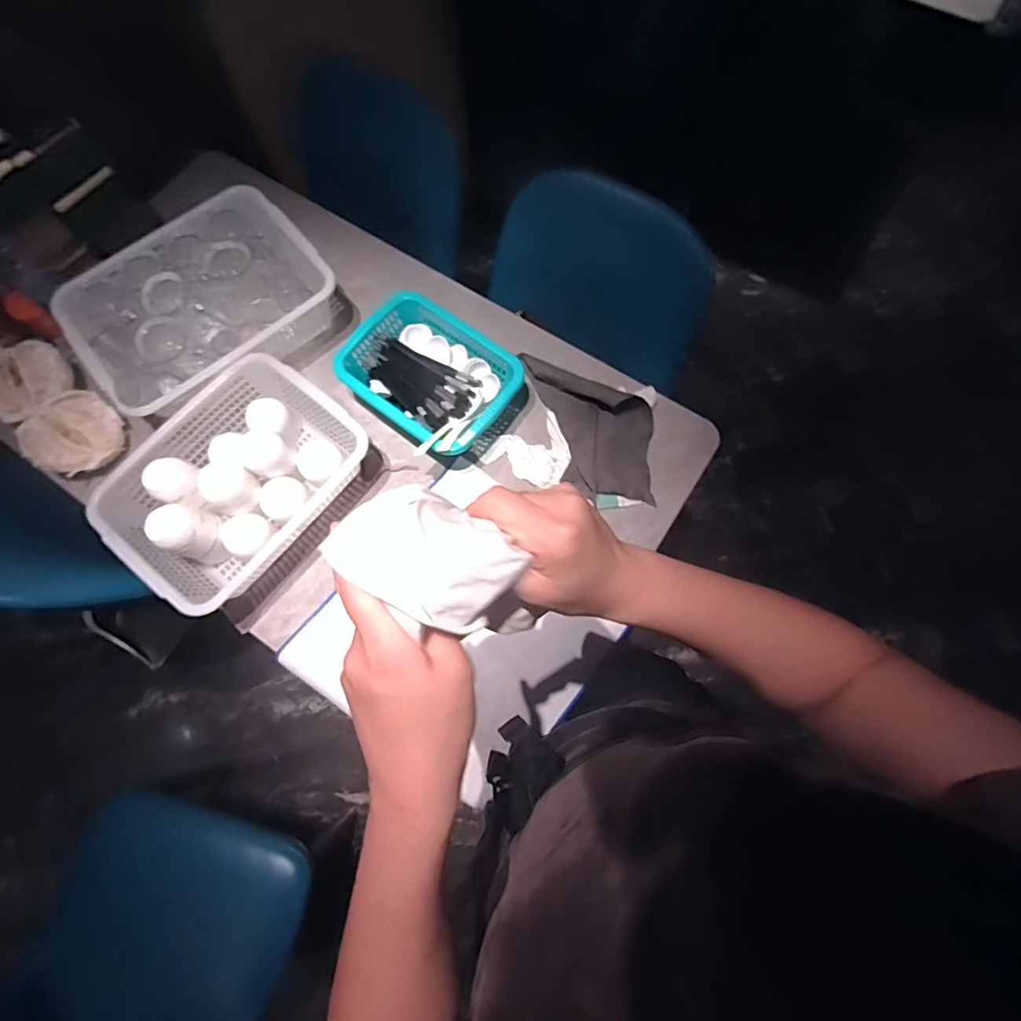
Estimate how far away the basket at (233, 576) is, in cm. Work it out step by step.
Endpoints: (320, 390), (135, 575)
Real span ≈ 40.6 cm
Apparent span = √((320 - 135)² + (575 - 390)²) = 262 px
Focal length ≈ 520 px
Depth = focal length · real span / apparent span = 520 · 40.6 / 262 = 80.6 cm
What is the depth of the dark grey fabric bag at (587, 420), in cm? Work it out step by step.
Endpoints: (519, 356), (653, 505)
Real span ≈ 32.8 cm
Apparent span = √((653 - 519)² + (505 - 356)²) = 200 px
Depth = focal length · real span / apparent span = 520 · 32.8 / 200 = 85.3 cm
